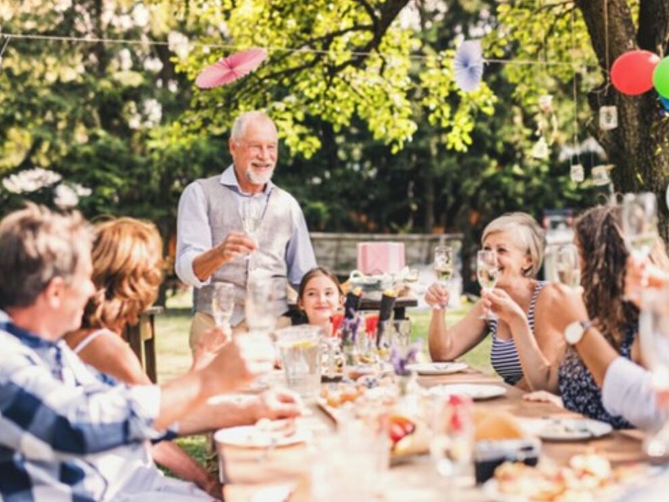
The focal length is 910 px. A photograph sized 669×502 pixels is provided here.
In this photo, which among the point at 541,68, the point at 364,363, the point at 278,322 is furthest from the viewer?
the point at 541,68

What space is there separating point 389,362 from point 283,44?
6.14m

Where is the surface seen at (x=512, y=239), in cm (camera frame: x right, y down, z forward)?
(79, -5, 402)

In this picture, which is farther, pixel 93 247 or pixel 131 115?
pixel 131 115

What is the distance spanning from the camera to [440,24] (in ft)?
62.6

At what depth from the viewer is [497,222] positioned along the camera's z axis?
13.3 feet

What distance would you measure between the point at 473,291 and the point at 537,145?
11356mm

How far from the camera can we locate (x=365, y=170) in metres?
19.5

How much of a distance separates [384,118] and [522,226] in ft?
18.1

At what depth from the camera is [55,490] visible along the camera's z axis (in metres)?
2.13

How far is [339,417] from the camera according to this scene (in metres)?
2.61

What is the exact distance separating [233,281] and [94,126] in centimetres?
1412

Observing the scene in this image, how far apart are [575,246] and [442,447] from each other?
4.25ft

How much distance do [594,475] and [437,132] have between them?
673 inches

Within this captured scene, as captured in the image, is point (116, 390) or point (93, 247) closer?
point (116, 390)

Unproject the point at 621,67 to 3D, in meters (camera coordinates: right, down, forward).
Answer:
(1.70, -1.08, 5.36)

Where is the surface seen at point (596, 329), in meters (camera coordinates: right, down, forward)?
(0.72, 0.22, 2.48)

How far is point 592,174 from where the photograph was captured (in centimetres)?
622

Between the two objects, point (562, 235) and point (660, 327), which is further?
point (562, 235)

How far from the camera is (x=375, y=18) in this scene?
26.5 feet

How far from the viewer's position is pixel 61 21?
1660 centimetres

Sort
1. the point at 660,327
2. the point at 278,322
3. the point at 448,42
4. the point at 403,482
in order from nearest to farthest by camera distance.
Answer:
the point at 660,327 < the point at 403,482 < the point at 278,322 < the point at 448,42

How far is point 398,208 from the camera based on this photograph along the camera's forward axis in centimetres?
1972
